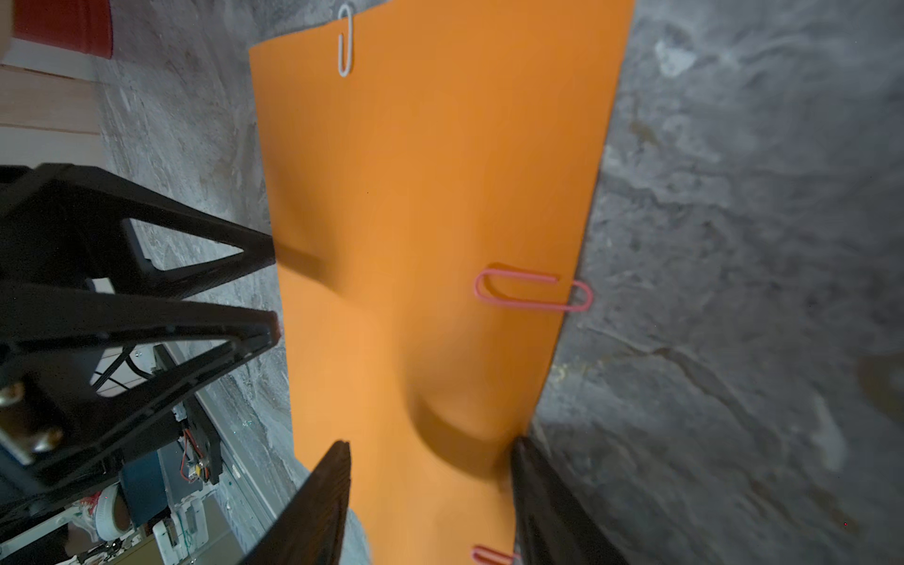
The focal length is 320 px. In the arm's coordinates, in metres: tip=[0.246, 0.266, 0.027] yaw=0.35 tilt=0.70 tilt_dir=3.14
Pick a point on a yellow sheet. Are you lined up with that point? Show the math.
Yellow sheet: pixel (431, 161)
Going straight down, the gripper lands at: (462, 432)
Error right in the image ≈ -0.012 m
Error up in the image ≈ 0.081 m
Image right, in the arm's axes = (cos(yaw), sin(yaw)) = (cos(0.35), sin(0.35)) = (0.939, 0.343)
Image up, in the arm's axes = (-sin(yaw), cos(yaw)) = (-0.343, 0.939)
Move = error right * image right + error up * image up = -0.012 * (0.939, 0.343) + 0.081 * (-0.343, 0.939) = (-0.039, 0.072) m
Goal = tip + move = (0.246, 0.266) + (-0.039, 0.072) = (0.207, 0.338) m
Distance to move = sqrt((-0.039)^2 + 0.072^2) = 0.082 m
Lined up (within 0.02 m)? 0.082 >= 0.02, so no
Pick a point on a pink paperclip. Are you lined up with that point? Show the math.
Pink paperclip: pixel (547, 279)
Going straight down, the gripper lands at: (462, 432)
Error right in the image ≈ 0.024 m
Error up in the image ≈ 0.053 m
Image right, in the arm's axes = (cos(yaw), sin(yaw)) = (cos(0.35), sin(0.35)) = (0.939, 0.343)
Image up, in the arm's axes = (-sin(yaw), cos(yaw)) = (-0.343, 0.939)
Move = error right * image right + error up * image up = 0.024 * (0.939, 0.343) + 0.053 * (-0.343, 0.939) = (0.004, 0.058) m
Goal = tip + move = (0.246, 0.266) + (0.004, 0.058) = (0.250, 0.324) m
Distance to move = sqrt(0.004^2 + 0.058^2) = 0.058 m
Lined up (within 0.02 m)? 0.058 >= 0.02, so no
